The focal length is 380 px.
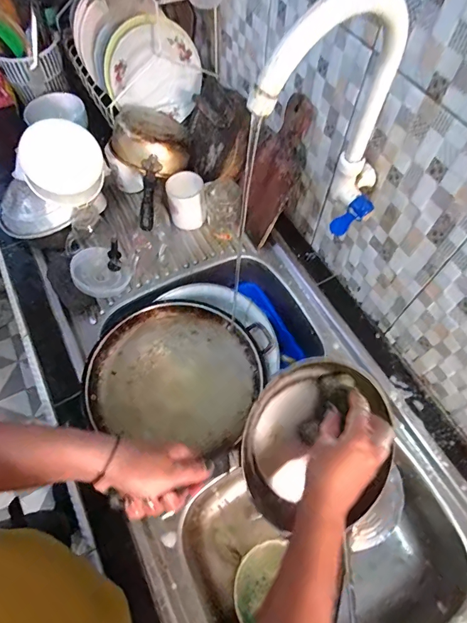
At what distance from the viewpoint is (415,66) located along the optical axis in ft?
1.429

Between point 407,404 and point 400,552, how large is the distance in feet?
0.912

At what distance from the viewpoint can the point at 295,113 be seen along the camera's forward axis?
65.7cm

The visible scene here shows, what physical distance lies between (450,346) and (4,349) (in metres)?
1.739

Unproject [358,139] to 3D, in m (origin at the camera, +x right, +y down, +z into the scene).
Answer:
(0.160, -0.221, 0.482)

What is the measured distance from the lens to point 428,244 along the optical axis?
0.539 m

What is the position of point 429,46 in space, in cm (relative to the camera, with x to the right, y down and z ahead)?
(21.5, -29.0, 41.2)

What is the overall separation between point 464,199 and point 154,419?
0.580 m

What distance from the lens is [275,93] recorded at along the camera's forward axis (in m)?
0.314

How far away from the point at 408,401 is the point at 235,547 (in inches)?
16.46

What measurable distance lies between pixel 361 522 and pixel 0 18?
1.318 m

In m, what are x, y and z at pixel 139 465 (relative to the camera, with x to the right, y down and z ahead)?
(-0.095, 0.154, 0.375)

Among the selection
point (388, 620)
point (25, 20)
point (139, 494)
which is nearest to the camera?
point (139, 494)

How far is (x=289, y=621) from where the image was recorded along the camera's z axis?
36.6 centimetres

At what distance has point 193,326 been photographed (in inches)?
29.33

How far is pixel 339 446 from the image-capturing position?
0.459 metres

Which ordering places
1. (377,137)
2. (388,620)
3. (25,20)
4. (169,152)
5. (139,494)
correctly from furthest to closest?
(25,20)
(169,152)
(388,620)
(377,137)
(139,494)

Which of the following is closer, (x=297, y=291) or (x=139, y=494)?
(x=139, y=494)

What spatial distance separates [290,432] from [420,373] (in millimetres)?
305

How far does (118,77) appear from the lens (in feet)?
2.808

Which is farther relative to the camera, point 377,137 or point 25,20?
point 25,20

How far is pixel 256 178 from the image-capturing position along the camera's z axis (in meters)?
0.771
